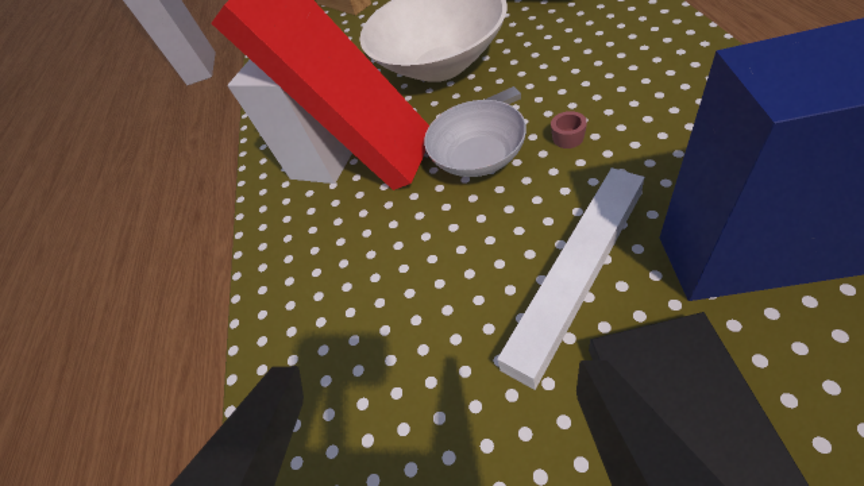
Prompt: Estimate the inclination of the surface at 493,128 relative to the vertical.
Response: Around 48°.

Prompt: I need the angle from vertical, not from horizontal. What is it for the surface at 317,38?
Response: Around 30°.

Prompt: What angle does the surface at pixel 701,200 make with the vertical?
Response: Around 0°.

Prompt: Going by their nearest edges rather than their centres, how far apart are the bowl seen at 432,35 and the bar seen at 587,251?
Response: Around 7.7 inches.

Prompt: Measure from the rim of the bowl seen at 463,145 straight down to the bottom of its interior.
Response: Around 1.1 inches.

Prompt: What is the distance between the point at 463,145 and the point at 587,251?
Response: Around 7.2 inches.

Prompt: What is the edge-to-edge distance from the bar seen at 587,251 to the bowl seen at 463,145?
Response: Around 3.1 inches.

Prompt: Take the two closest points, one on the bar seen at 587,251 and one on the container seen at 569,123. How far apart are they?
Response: Around 2.2 inches.

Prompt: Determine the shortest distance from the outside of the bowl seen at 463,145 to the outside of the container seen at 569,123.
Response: Around 1.1 inches.

